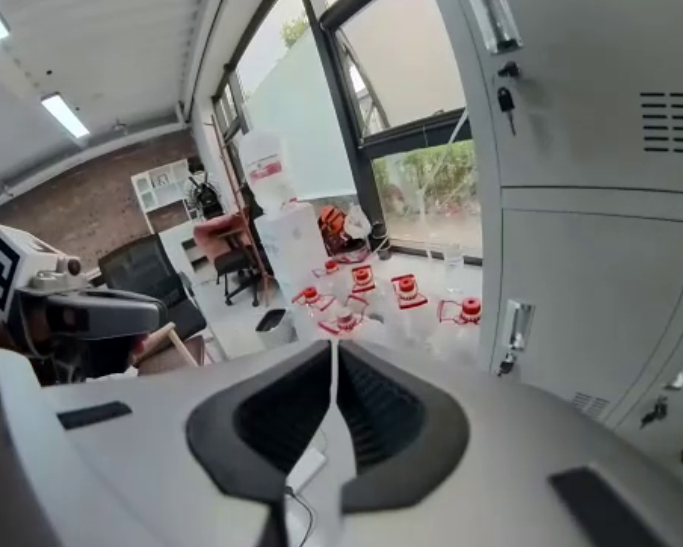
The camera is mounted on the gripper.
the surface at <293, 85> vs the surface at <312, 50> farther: The surface at <293, 85>.
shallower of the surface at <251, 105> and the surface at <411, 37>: The surface at <411, 37>.
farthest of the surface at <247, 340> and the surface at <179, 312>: The surface at <247, 340>.
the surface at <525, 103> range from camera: 0.17 m.
